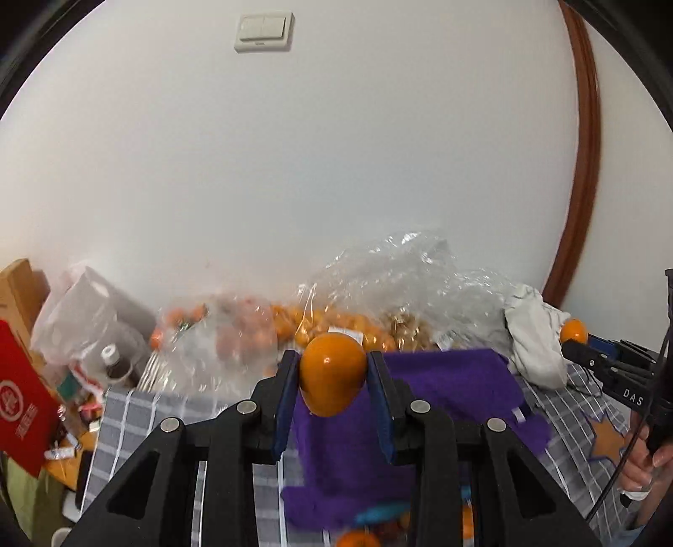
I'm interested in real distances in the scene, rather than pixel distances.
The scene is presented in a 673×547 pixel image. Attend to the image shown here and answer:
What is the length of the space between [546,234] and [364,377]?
2.332 feet

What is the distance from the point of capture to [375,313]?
45.1 centimetres

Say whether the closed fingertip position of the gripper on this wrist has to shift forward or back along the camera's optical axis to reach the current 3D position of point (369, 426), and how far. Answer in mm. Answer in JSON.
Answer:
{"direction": "forward", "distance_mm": 161}

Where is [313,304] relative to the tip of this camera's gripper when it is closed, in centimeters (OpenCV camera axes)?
(-3.0, -1.3, 29.1)

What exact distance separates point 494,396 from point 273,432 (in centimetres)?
40.6

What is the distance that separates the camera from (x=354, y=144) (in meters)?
0.364

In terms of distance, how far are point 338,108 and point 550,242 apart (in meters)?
0.645

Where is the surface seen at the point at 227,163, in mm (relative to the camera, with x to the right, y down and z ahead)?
(-164, -200, 348)

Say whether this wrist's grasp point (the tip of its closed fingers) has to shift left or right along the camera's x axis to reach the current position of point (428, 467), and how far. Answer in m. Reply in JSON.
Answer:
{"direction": "right", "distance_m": 0.024}

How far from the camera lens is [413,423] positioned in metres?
0.069

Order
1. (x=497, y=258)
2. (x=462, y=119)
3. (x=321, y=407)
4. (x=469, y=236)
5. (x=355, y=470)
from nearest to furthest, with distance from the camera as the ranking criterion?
(x=321, y=407)
(x=355, y=470)
(x=462, y=119)
(x=469, y=236)
(x=497, y=258)

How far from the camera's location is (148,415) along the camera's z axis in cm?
24.2

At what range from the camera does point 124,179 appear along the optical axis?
0.314 m

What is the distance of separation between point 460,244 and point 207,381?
514 millimetres

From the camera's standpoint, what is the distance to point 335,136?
35.3 cm

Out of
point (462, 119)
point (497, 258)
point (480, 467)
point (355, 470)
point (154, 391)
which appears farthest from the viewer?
point (497, 258)

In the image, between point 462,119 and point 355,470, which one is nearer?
point 355,470

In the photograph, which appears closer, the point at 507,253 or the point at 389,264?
the point at 389,264

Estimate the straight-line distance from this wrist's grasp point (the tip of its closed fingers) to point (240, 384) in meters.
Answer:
0.226

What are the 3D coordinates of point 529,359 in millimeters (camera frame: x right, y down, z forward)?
(367, 127, 364)

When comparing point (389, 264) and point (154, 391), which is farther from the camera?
point (389, 264)

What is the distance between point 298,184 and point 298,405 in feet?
1.054

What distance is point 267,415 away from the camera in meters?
0.072

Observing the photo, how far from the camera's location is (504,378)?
1.125 feet

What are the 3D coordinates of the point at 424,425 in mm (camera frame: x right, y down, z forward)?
(27, 39, 65)

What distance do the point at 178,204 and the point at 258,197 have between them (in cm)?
14.2

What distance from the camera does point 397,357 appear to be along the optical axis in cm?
37.1
